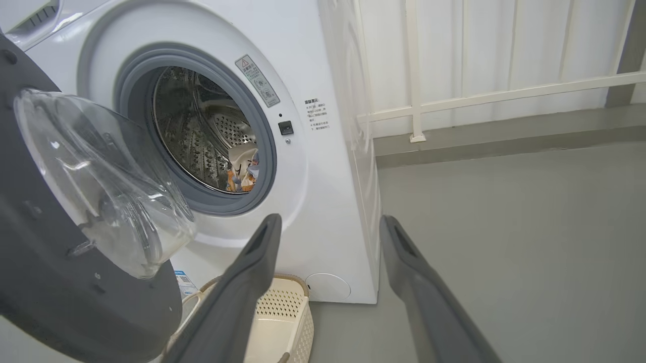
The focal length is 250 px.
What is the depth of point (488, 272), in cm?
58.0
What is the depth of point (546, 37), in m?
0.884
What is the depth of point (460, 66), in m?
0.985
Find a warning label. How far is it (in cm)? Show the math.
Pixel: (245, 63)
Endpoints: (240, 58), (275, 104)
Size in pixels = sqrt((275 - 240)^2 + (104 - 58)^2) = 58 px
Physical size ≈ 8.2 cm
Distance from the camera = focal length * physical size / size in pixels = 250 * 8.2 / 58 = 35.3 cm
